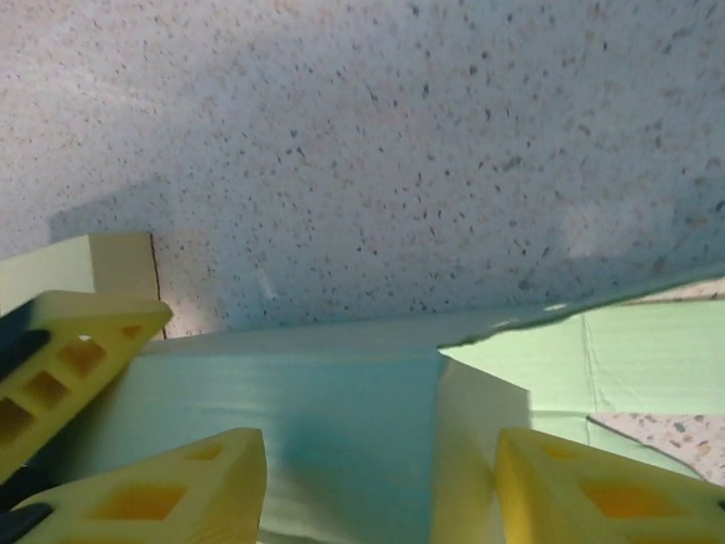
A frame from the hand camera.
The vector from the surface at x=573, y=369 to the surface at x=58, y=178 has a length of 39cm.
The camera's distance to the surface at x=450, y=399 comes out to 9cm.
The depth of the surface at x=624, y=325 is 16cm.
